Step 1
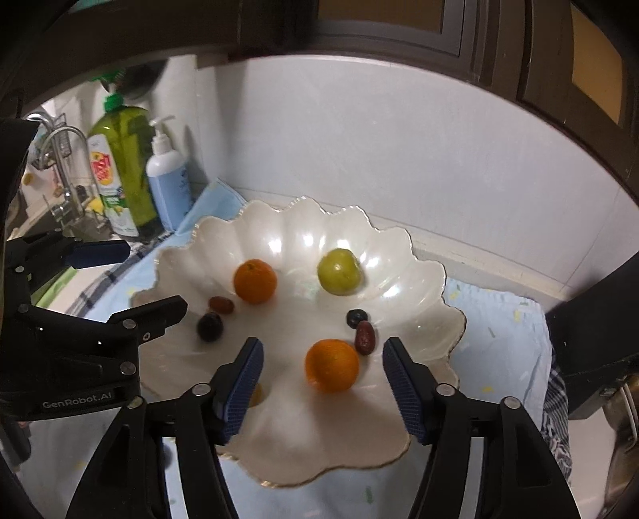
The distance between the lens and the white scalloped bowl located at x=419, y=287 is 228 mm.
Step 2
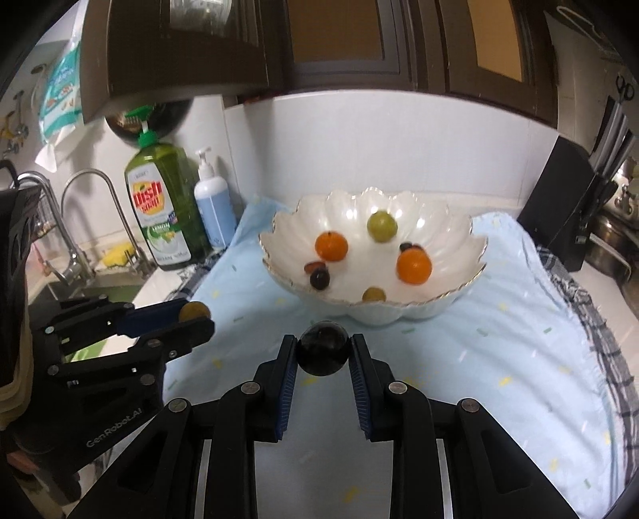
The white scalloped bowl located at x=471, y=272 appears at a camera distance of 229 mm.
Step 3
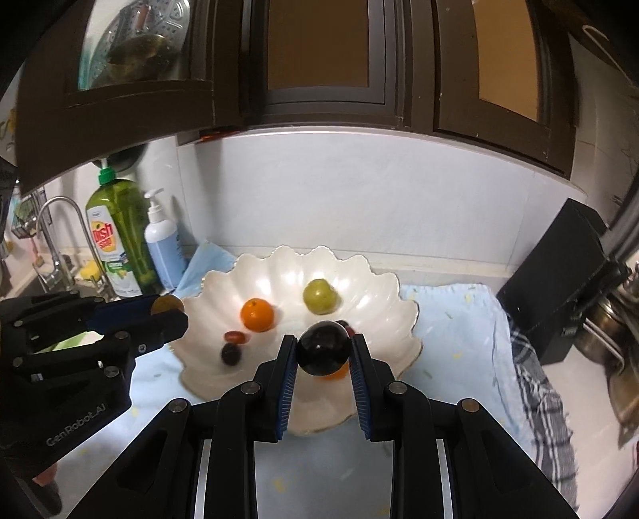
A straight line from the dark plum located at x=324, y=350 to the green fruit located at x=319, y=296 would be 218 mm long.
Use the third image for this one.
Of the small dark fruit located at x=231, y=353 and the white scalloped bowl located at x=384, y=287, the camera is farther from the white scalloped bowl.
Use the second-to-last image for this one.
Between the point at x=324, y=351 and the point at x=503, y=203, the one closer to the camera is the point at x=324, y=351.
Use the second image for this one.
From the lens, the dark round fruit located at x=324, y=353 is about 108 mm away.
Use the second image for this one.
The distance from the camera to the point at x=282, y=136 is 364 mm.
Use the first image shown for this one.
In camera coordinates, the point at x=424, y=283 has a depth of 226 mm.
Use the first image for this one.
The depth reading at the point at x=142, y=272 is 270 mm.
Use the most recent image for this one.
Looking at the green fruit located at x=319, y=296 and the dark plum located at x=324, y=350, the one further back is the green fruit.
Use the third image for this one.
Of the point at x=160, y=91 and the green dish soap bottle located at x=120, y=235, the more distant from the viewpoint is the green dish soap bottle located at x=120, y=235.
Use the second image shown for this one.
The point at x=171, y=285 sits 356 mm from the camera.
